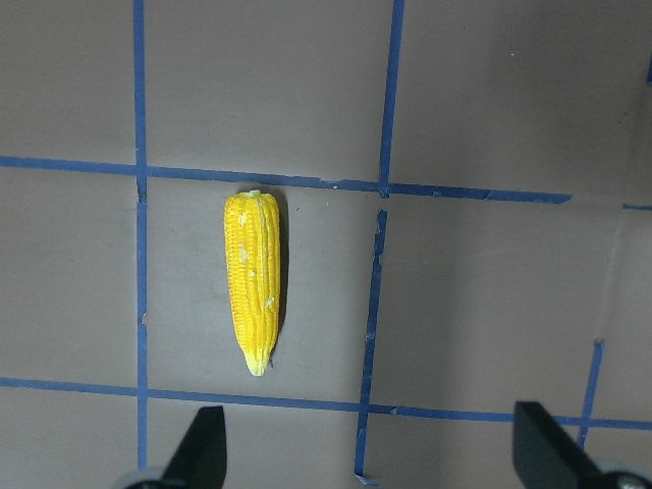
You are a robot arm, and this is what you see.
To line the hand up with the corn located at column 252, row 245, how far left or right, and how far up or down (mm)?
Answer:
82 mm to the left and 30 mm up
Please estimate how far the corn lies ahead of the gripper tips along its pointing axis. (Unit: mm)
Answer:
270 mm
